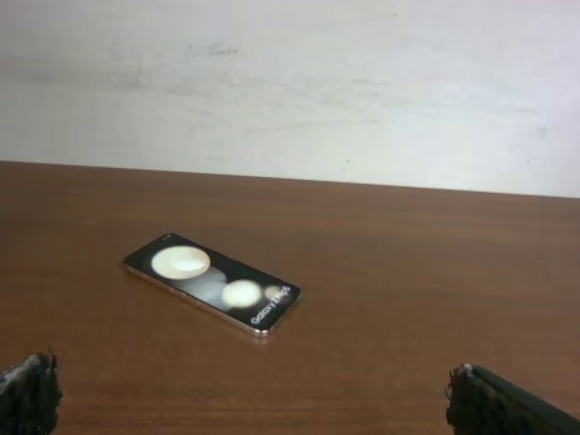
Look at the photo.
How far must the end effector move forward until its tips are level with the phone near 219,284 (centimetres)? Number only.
26.3
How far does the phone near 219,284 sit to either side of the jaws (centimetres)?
left: 4.0
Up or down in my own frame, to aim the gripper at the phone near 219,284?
down
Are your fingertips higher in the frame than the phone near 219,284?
no
